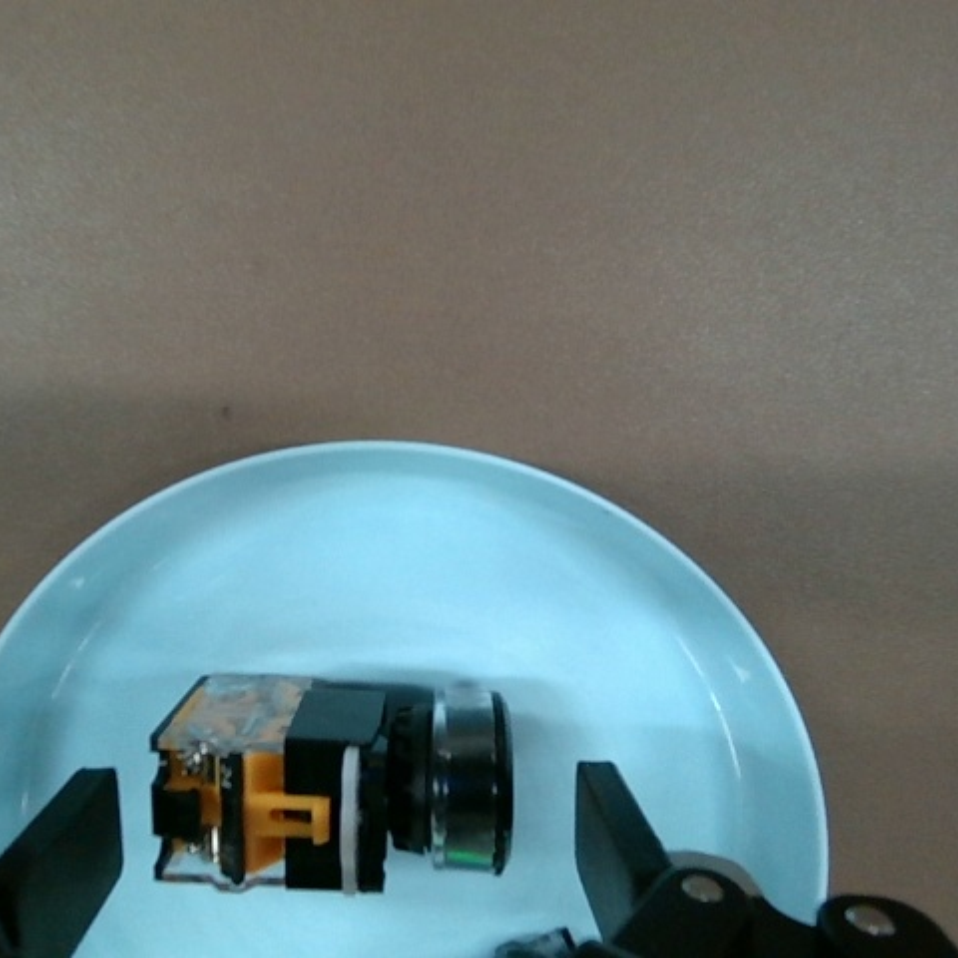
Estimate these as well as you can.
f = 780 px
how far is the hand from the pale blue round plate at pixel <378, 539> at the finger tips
The fingertips are 5.1 cm from the pale blue round plate at pixel <378, 539>.
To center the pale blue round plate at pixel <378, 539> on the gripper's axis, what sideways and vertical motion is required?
The in-plane displacement from the gripper axis to the pale blue round plate at pixel <378, 539> amounts to 0.5 cm to the right and 5.0 cm up.
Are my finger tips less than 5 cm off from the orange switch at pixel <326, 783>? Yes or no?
yes
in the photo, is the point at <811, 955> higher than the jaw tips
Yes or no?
No.
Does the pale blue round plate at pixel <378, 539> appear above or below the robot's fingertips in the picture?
In the picture, the pale blue round plate at pixel <378, 539> is above the robot's fingertips.
